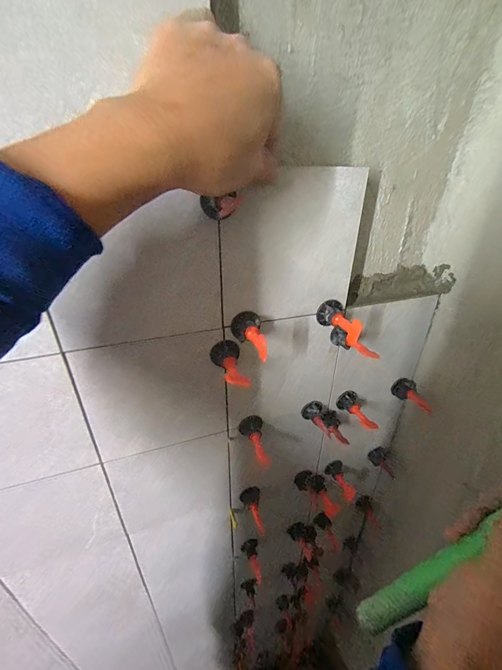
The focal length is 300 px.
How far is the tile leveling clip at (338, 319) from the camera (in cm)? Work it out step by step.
Opposite edges: (319, 305), (360, 336)
Actual size ≈ 5.6 cm
Size in pixels = sqrt((360 - 319)^2 + (336 - 305)^2) = 51 px
Distance = focal length * actual size / size in pixels = 300 * 5.6 / 51 = 32.9 cm
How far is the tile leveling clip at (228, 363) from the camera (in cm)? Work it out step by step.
Opposite edges: (222, 339), (238, 386)
Actual size ≈ 5.1 cm
Size in pixels = sqrt((238 - 222)^2 + (386 - 339)^2) = 50 px
Distance = focal length * actual size / size in pixels = 300 * 5.1 / 50 = 30.6 cm
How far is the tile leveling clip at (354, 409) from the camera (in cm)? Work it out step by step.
Opposite edges: (337, 398), (378, 427)
Actual size ≈ 7.0 cm
Size in pixels = sqrt((378 - 337)^2 + (427 - 398)^2) = 50 px
Distance = focal length * actual size / size in pixels = 300 * 7.0 / 50 = 42.0 cm
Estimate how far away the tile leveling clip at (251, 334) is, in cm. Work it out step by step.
Opposite edges: (230, 322), (267, 355)
Actual size ≈ 5.1 cm
Size in pixels = sqrt((267 - 230)^2 + (355 - 322)^2) = 50 px
Distance = focal length * actual size / size in pixels = 300 * 5.1 / 50 = 30.6 cm
